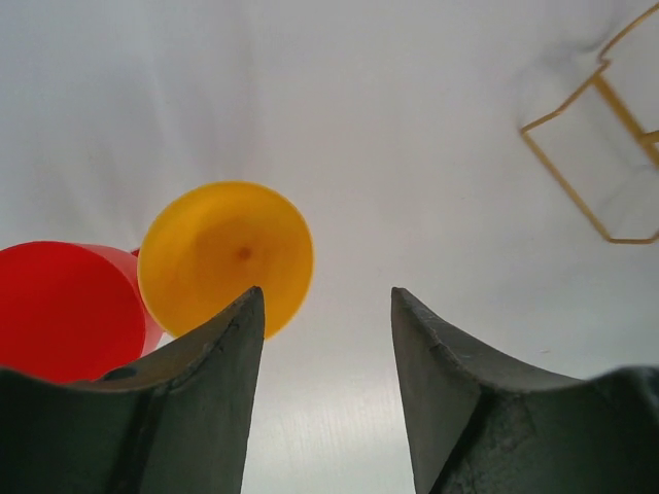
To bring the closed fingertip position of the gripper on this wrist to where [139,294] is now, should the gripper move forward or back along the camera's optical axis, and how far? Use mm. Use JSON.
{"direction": "forward", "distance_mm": 38}

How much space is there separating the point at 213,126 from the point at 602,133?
0.378 meters

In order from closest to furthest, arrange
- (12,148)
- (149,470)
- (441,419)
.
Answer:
1. (149,470)
2. (441,419)
3. (12,148)

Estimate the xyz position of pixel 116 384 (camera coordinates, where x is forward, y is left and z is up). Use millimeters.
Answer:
(65, 35, -22)

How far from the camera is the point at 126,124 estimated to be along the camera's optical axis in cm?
33.5

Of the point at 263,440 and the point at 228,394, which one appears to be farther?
the point at 263,440

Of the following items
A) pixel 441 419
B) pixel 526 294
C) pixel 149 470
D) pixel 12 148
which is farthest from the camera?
pixel 526 294

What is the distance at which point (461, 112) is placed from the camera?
0.377 m

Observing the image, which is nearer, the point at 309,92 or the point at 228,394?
the point at 228,394

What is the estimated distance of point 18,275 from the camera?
19.0cm

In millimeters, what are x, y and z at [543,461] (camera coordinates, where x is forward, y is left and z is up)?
(50, -27, -27)

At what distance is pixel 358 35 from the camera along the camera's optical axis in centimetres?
36.0

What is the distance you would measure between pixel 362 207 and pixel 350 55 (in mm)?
138

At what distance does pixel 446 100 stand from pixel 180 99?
0.785ft

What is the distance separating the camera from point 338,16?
357mm

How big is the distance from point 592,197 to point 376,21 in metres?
0.273

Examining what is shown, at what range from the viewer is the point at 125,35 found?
1.092 ft

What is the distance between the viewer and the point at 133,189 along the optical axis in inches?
13.31

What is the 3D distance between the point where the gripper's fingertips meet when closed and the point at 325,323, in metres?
0.223

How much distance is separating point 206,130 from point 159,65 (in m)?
0.066

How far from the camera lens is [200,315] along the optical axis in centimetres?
21.8

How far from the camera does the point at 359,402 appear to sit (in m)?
0.373

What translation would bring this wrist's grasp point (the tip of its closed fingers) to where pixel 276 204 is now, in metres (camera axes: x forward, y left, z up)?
(0.051, 0.026, 0.040)

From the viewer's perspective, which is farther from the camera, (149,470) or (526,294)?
(526,294)

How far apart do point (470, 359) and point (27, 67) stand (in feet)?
1.328

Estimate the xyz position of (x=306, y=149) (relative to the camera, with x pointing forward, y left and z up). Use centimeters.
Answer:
(35.8, 2.3, 8.7)

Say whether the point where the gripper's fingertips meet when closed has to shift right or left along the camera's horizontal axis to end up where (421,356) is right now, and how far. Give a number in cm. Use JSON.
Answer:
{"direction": "right", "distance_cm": 2.5}
